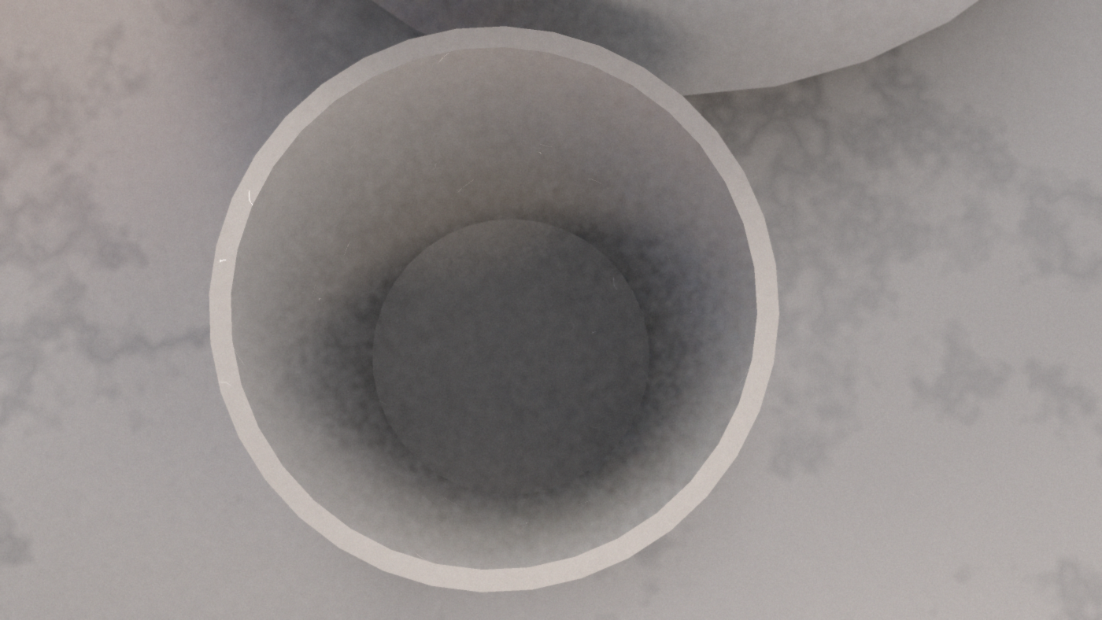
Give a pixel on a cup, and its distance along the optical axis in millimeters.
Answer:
[493,309], 328 millimeters

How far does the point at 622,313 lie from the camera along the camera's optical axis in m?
0.33

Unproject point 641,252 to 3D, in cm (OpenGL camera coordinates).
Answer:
(1.5, 1.0, -31.0)

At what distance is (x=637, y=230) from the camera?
304 mm

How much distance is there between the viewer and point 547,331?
0.33 meters

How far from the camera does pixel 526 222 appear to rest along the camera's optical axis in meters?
0.33

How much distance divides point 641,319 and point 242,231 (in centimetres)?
9.3

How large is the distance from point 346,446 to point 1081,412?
5.18 inches

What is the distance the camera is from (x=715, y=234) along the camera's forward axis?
0.885 feet

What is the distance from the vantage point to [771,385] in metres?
0.33

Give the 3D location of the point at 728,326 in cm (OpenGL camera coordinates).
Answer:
(2.6, -0.2, -27.0)

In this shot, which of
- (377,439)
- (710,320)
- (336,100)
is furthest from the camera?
(377,439)

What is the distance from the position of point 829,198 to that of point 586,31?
0.06 metres

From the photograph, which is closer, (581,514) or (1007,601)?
(581,514)

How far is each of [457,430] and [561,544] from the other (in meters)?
0.07

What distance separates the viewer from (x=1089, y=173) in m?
0.33

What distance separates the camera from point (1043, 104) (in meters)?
0.34

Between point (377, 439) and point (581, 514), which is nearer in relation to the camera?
point (581, 514)
